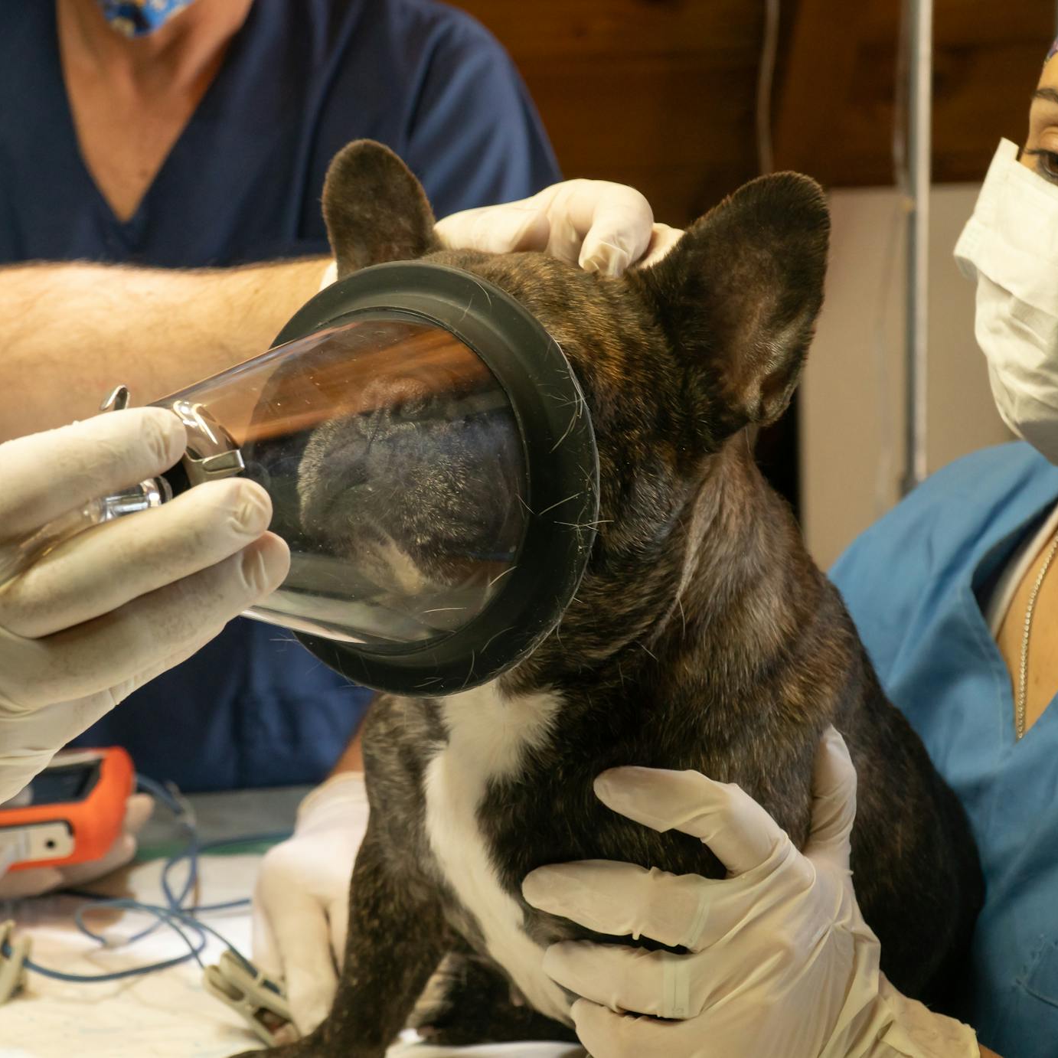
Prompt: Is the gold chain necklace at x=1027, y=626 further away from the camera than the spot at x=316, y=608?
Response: yes

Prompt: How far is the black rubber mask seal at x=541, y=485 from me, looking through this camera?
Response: 51.6 cm

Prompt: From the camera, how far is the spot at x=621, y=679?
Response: 60.5 cm

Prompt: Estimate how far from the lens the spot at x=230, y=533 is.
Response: 47.7 cm

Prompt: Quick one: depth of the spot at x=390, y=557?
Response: 51.3 cm

